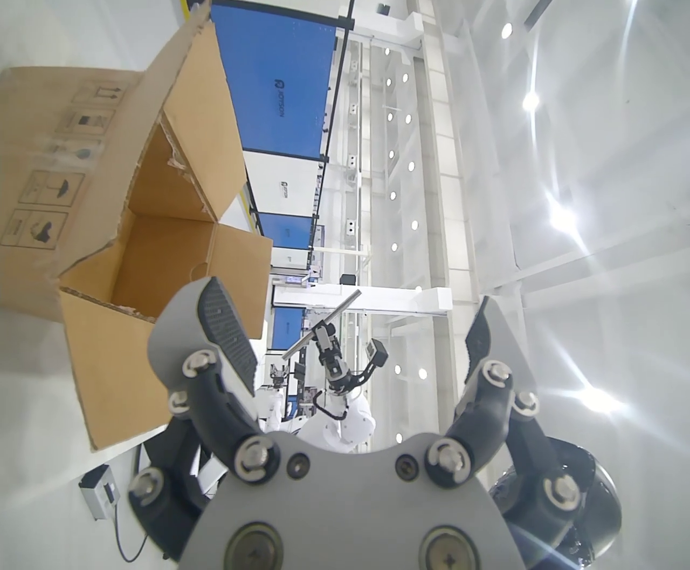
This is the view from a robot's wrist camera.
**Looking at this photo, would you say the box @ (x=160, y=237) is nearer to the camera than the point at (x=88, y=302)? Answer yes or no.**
No.

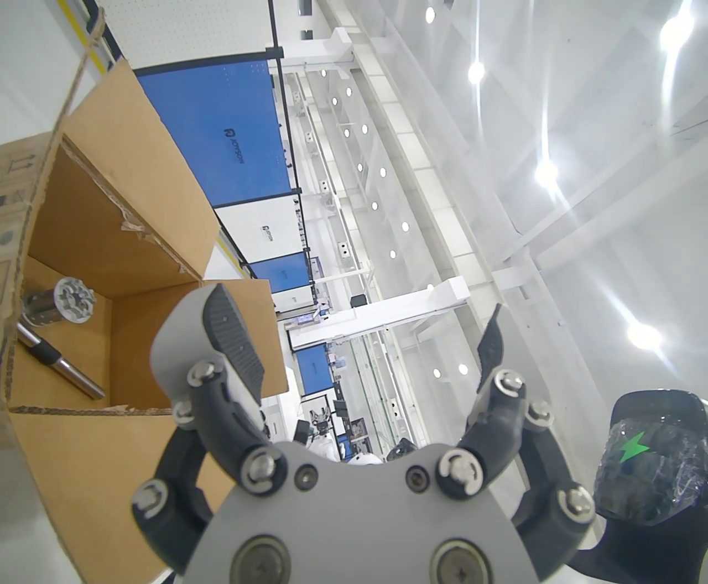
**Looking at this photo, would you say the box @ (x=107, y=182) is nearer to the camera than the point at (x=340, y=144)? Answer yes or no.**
Yes.

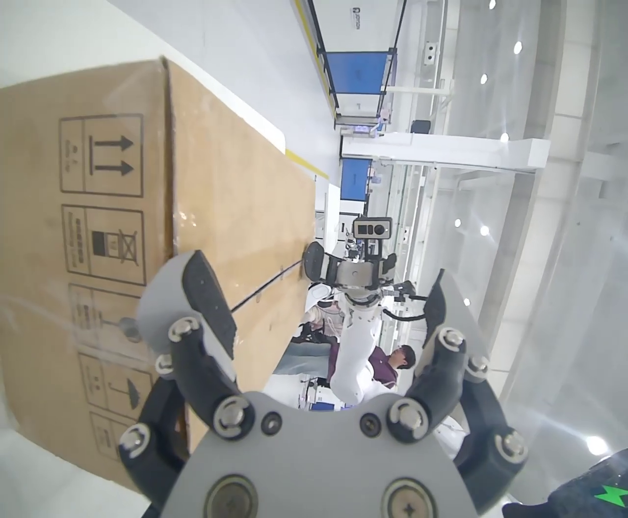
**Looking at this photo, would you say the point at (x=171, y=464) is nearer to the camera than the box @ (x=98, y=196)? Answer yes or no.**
Yes.

